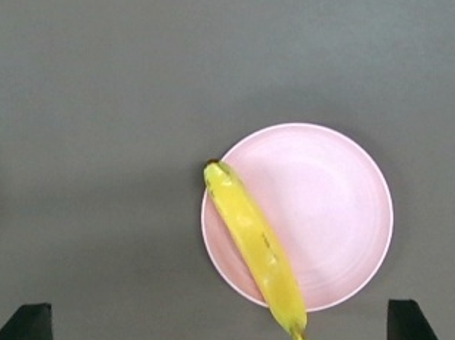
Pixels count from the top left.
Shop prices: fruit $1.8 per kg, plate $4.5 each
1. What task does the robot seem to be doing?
It seems to be picking up a banana or placing it on a plate.
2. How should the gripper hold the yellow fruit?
Gently, around its middle.
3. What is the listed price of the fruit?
The fruit is listed at $1.8 per kg.
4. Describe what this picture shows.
A yellow banana lies across the left edge of a round pink plate on a plain grey surface, with two dark gripper fingers showing at the bottom corners.
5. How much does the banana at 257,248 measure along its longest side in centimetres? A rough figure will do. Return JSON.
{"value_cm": 18}
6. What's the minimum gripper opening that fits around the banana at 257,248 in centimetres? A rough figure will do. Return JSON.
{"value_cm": 4}
